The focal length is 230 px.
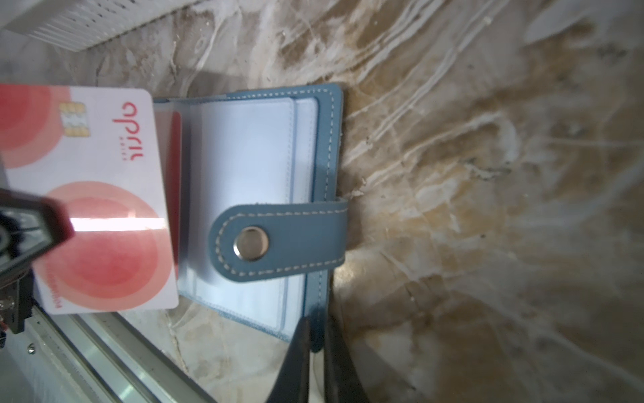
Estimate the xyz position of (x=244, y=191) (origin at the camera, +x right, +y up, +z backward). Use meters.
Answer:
(-0.033, 0.004, -0.103)

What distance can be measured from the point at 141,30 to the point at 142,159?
0.353 feet

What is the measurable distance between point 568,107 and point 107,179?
6.12 inches

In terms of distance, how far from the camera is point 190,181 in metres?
0.116

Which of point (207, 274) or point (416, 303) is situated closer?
point (416, 303)

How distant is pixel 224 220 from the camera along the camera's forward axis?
63 mm

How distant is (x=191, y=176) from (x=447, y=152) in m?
0.115

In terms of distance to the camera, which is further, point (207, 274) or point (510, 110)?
point (207, 274)

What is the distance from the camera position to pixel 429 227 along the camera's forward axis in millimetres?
79

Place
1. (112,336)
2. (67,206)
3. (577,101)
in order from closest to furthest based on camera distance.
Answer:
(577,101)
(67,206)
(112,336)

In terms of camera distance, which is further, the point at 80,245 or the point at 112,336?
the point at 112,336

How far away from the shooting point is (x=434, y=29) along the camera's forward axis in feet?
0.250

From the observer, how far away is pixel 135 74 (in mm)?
145

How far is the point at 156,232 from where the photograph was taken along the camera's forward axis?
9.4cm

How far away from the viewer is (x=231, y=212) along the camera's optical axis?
6.4 centimetres

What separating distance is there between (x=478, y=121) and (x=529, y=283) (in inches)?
1.94

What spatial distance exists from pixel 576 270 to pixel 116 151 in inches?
6.16

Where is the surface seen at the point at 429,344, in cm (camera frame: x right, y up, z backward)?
(4.0, -4.9, -8.1)

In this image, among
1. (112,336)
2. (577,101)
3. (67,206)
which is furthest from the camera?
(112,336)

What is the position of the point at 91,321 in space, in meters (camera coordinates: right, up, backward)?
(-0.185, -0.093, -0.184)

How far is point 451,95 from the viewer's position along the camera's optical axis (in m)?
0.075

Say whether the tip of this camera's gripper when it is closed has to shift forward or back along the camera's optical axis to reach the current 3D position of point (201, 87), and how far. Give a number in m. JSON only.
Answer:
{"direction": "forward", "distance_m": 0.027}

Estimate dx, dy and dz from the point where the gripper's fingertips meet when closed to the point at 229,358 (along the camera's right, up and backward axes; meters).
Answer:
(-0.046, -0.029, -0.027)

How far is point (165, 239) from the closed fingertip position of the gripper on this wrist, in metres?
0.072

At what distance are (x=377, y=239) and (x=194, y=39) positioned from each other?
0.447 ft

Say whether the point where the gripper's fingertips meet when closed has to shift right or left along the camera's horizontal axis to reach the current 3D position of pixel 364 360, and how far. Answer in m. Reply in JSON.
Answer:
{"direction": "right", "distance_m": 0.020}

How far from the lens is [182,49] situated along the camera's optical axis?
0.413ft
